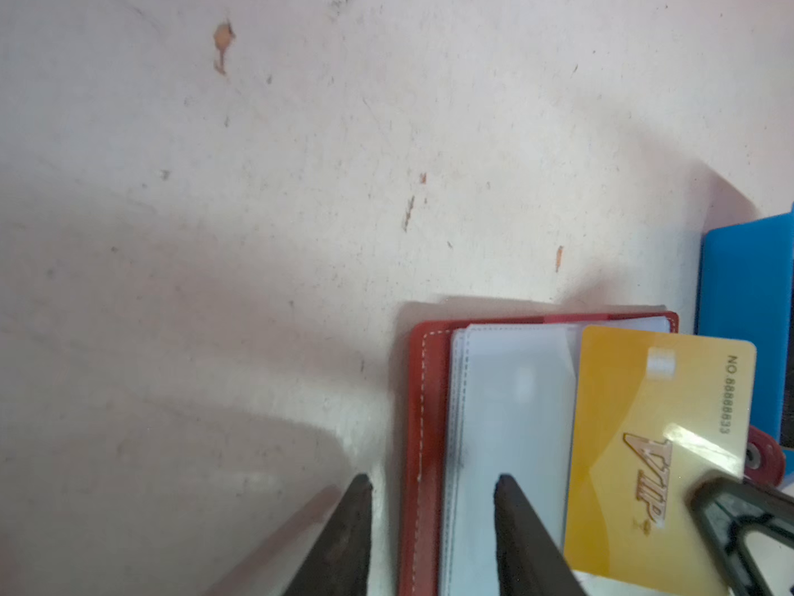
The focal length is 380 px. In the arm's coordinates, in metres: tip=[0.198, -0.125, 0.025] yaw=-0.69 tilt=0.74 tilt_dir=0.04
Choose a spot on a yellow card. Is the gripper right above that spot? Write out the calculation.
Yellow card: at (655, 455)
Going straight down, the gripper lands at: (406, 483)
Offset right in the image ≈ 0.085 m
Offset up in the image ≈ -0.004 m
Image right, in the arm's axes = (cos(yaw), sin(yaw)) = (cos(-0.69), sin(-0.69)) = (0.771, -0.637)
Image up, in the arm's axes = (-sin(yaw), cos(yaw)) = (0.637, 0.771)
Move = offset right · image right + offset up · image up = 0.085 · (0.771, -0.637) + (-0.004) · (0.637, 0.771) = (0.063, -0.057) m
New position = tip + move = (0.198, -0.125) + (0.063, -0.057) = (0.261, -0.182) m
Distance to move = √(0.063² + (-0.057)²) = 0.085 m
Lined up (within 0.02 m)? 0.085 ≥ 0.02, so no
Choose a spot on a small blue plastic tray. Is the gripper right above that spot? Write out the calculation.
Small blue plastic tray: at (737, 303)
Going straight down, the gripper lands at: (406, 483)
Offset right in the image ≈ 0.191 m
Offset up in the image ≈ 0.041 m
Image right, in the arm's axes = (cos(yaw), sin(yaw)) = (cos(-0.69), sin(-0.69)) = (0.771, -0.637)
Image up, in the arm's axes = (-sin(yaw), cos(yaw)) = (0.637, 0.771)
Move = offset right · image right + offset up · image up = 0.191 · (0.771, -0.637) + 0.041 · (0.637, 0.771) = (0.173, -0.090) m
New position = tip + move = (0.198, -0.125) + (0.173, -0.090) = (0.371, -0.215) m
Distance to move = √(0.173² + (-0.090)²) = 0.195 m
Lined up (within 0.02 m)? 0.195 ≥ 0.02, so no
